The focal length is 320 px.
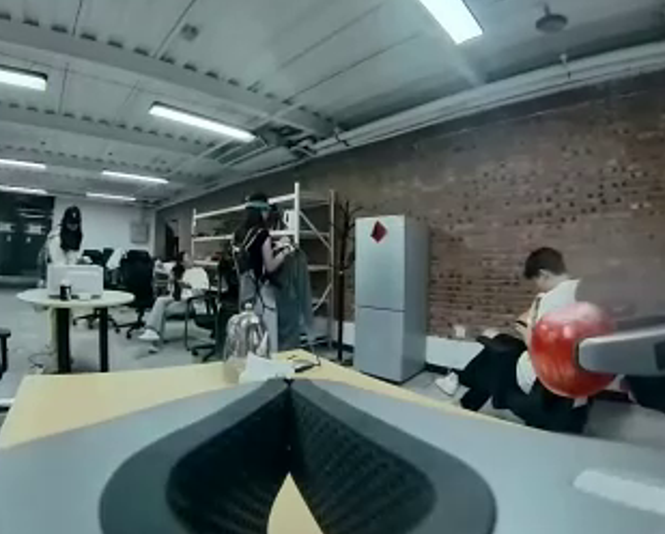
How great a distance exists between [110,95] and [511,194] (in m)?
4.105

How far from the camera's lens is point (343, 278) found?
146.91 inches

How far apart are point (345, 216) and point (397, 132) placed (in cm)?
109.4

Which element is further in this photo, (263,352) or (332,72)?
(332,72)

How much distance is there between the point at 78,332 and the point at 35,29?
3484 mm

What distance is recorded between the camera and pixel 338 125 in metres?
3.873

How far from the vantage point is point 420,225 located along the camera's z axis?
3.030m

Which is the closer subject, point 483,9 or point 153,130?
point 483,9

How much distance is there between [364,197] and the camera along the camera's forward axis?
368.7cm

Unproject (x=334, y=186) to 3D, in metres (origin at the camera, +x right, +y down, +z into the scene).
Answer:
(0.040, -1.009, 3.986)

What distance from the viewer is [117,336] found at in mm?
3505

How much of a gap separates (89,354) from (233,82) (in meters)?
3.184

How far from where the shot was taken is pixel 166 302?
319.9 cm

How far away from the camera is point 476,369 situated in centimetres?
194.8

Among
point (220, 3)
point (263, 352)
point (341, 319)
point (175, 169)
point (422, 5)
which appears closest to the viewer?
point (263, 352)

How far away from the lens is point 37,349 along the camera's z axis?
2554 mm

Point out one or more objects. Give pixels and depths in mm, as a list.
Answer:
- apple (562, 347): 243 mm

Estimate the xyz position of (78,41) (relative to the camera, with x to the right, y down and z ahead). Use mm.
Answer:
(-1919, -1714, 1664)
